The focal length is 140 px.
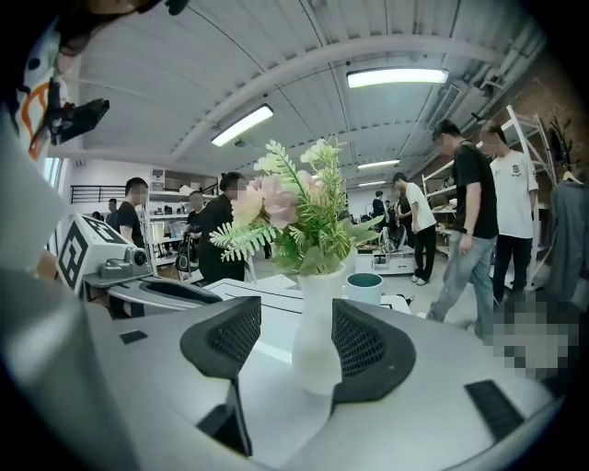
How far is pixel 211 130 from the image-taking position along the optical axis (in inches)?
76.86

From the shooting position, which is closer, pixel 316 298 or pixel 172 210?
pixel 316 298

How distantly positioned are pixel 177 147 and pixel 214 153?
0.864 metres

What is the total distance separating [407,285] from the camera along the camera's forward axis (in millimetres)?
1576

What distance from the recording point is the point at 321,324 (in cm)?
14.1

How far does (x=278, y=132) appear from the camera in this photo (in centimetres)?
246.8

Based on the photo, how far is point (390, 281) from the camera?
1.793 m

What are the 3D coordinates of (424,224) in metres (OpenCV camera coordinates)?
(1.620, -0.060, 1.392)

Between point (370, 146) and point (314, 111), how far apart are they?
205.5cm

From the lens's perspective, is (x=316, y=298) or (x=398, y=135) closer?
(x=316, y=298)

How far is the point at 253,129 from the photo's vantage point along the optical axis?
222.4cm

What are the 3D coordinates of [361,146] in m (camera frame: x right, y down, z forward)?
(1.699, -2.189, 3.152)

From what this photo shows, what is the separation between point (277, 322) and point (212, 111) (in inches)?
103.69

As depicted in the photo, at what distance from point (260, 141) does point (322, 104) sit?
149.5cm

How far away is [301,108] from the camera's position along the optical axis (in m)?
1.837

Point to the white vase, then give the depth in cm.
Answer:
(318,335), 13.9 cm

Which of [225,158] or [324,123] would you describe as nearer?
[324,123]

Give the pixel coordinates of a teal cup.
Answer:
[365,286]

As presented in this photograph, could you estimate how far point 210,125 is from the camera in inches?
65.13
